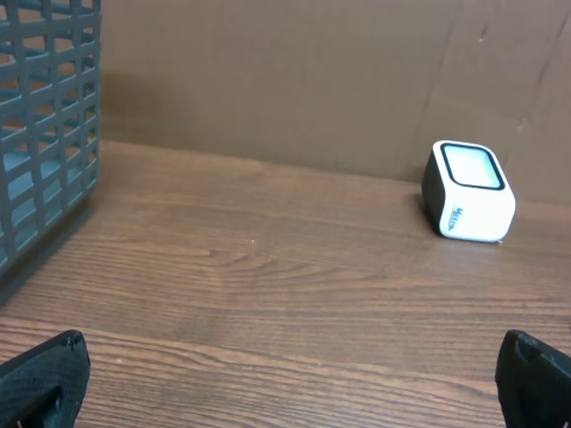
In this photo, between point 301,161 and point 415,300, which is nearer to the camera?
point 415,300

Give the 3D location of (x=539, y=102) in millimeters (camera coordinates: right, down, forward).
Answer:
(365, -160, 550)

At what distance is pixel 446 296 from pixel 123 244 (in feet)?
1.08

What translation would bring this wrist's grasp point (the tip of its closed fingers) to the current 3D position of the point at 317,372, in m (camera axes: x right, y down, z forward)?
(0.024, 0.085, 0.192)

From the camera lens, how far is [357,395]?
27.6 cm

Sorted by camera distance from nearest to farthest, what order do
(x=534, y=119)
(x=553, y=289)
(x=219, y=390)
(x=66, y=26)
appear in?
(x=219, y=390) < (x=66, y=26) < (x=553, y=289) < (x=534, y=119)

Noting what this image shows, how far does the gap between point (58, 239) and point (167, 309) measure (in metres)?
0.15

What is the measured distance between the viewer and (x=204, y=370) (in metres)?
0.28

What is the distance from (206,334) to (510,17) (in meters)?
0.54

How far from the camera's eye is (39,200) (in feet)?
1.00

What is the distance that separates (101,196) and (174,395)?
0.954 ft

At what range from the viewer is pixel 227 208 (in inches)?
18.89

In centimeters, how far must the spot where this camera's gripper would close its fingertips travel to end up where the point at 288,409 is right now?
19.1

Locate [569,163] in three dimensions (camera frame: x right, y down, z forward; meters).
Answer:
(0.437, -0.078, 0.587)

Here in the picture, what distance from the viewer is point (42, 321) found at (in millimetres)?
296

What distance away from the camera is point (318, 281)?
0.38m

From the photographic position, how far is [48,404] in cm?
7.7

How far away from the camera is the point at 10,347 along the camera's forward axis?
0.27 metres

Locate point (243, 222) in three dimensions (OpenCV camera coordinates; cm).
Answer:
(-4.9, 1.1, 45.4)

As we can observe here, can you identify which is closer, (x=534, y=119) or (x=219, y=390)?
(x=219, y=390)

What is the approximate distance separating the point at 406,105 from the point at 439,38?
9.6 centimetres

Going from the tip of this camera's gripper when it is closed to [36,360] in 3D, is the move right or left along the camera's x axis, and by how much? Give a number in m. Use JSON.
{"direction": "left", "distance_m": 0.048}

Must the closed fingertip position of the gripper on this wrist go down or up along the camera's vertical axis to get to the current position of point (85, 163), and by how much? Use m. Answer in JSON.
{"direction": "up", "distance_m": 0.082}

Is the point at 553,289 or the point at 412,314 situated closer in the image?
the point at 412,314

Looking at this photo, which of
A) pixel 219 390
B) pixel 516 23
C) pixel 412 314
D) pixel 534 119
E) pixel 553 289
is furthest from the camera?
pixel 534 119

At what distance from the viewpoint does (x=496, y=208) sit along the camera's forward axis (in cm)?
45.8

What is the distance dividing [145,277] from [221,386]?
135 millimetres
